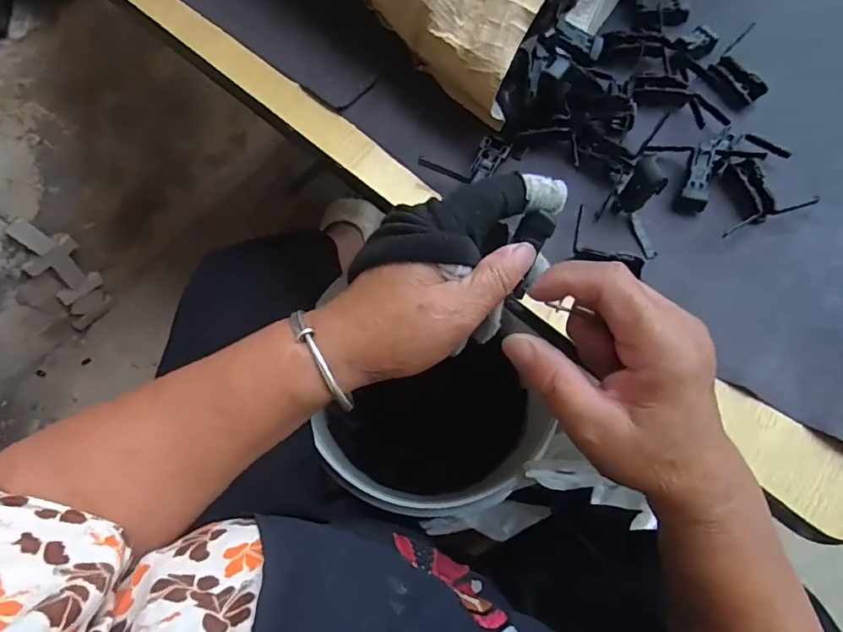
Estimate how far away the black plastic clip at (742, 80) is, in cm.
38.9
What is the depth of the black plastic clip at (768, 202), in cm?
35.7
